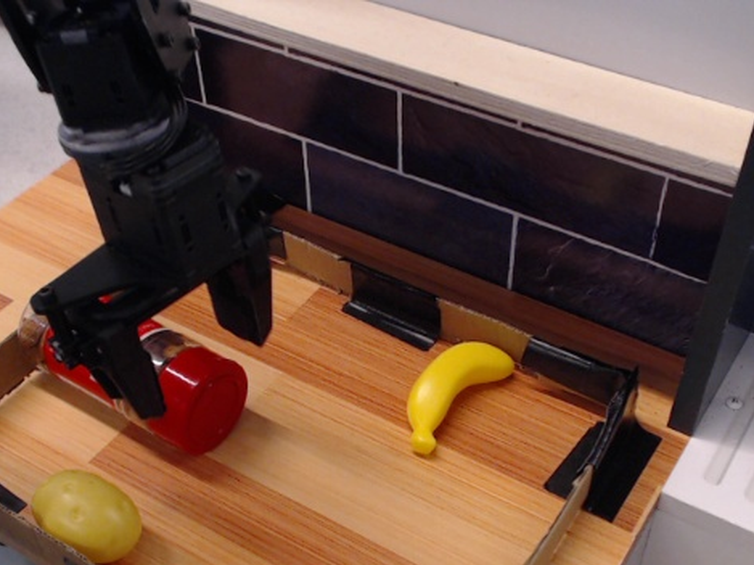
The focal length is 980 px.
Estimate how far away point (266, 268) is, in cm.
38.8
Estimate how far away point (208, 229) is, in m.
0.33
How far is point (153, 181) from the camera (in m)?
0.30
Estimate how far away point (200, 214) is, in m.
0.32
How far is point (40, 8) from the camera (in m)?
0.31
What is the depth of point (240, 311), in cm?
40.3
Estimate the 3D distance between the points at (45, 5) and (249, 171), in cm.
9.5
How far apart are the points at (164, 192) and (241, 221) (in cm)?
7.4
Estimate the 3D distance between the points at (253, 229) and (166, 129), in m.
0.07
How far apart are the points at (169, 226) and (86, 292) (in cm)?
4.1
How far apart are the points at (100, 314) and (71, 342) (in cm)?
1.4
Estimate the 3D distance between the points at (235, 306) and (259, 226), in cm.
4.0
